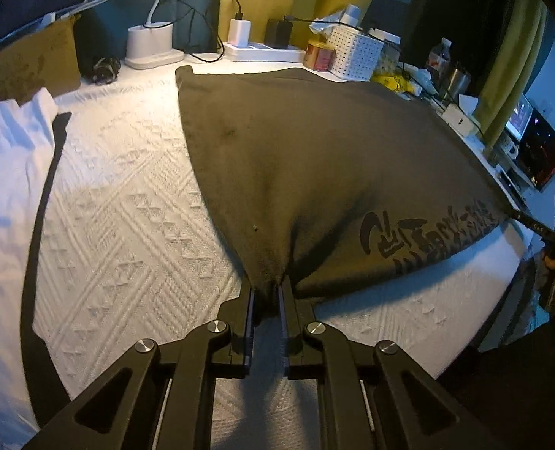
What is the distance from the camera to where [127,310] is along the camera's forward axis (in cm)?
10.5

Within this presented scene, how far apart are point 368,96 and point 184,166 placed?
1.174ft

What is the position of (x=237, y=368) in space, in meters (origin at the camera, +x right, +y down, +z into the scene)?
(-0.013, 0.047, 0.066)

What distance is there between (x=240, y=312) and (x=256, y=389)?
53 mm

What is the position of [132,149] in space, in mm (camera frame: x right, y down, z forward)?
(-128, -68, 171)

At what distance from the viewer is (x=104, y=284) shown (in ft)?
0.354

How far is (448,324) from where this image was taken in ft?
0.485

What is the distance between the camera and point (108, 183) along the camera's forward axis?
146 mm

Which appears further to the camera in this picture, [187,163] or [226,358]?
[187,163]

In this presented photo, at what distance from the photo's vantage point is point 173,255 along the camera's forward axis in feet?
0.434

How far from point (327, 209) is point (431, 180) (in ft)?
0.625

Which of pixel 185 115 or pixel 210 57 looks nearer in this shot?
pixel 185 115

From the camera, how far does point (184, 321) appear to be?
0.113m

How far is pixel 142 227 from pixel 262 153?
0.364ft

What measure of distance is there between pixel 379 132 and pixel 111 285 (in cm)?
33.8

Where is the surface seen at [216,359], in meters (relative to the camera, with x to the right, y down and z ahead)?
(-0.020, 0.045, 0.066)

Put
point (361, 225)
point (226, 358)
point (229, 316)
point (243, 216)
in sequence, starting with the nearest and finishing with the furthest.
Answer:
point (226, 358), point (229, 316), point (243, 216), point (361, 225)

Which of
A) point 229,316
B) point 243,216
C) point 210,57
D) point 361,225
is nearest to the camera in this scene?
point 229,316

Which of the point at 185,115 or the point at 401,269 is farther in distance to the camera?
the point at 185,115

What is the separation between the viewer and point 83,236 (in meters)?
0.118

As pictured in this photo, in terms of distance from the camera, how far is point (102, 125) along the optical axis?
0.180 metres

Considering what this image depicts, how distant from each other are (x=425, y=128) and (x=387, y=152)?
0.202m

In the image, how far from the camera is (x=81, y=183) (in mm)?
138
